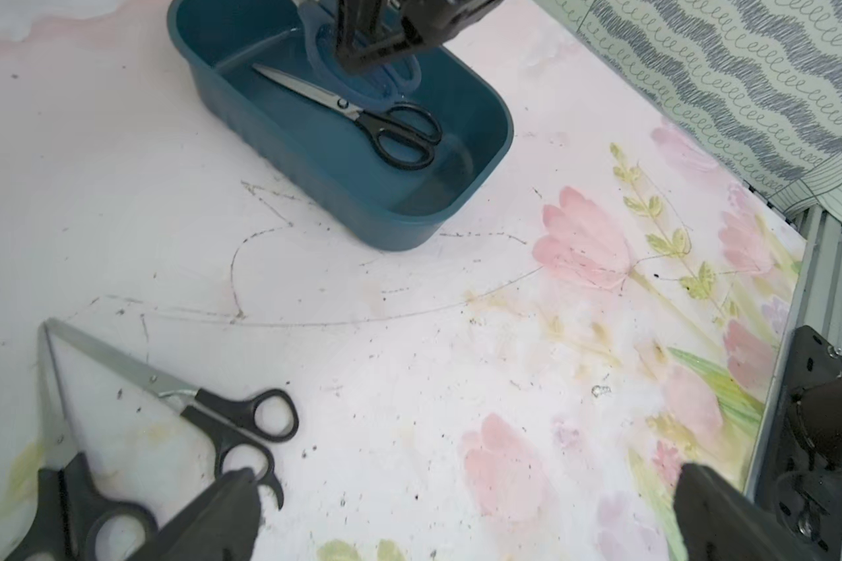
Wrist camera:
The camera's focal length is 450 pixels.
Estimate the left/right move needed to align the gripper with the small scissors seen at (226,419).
left by 140mm
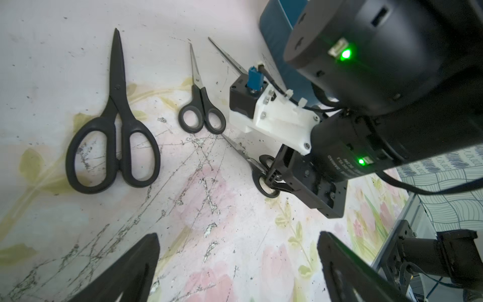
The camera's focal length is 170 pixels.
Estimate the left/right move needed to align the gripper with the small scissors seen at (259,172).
right by 31mm
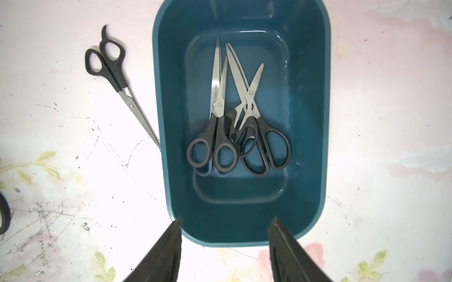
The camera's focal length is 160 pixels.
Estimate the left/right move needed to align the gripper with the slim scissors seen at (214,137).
left by 14mm
